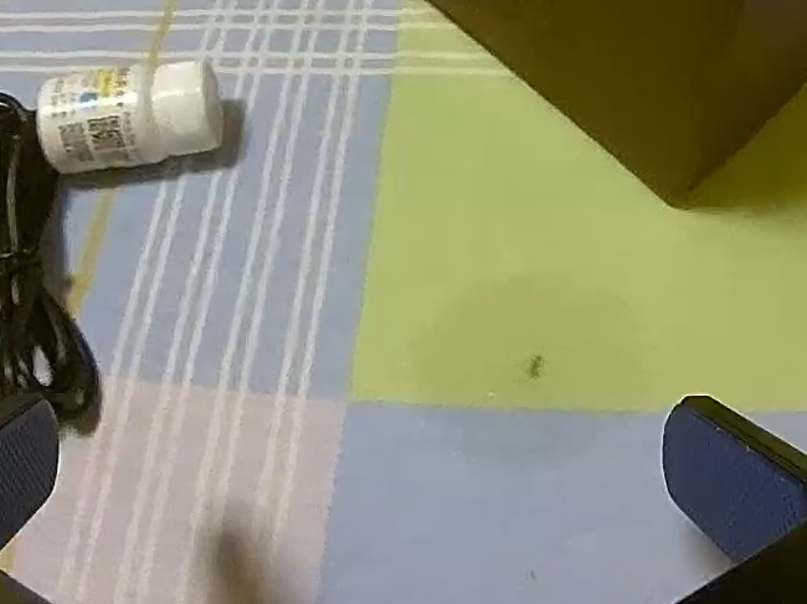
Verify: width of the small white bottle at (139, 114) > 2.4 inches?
No
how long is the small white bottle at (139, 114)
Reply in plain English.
I'd say 2.0 inches.
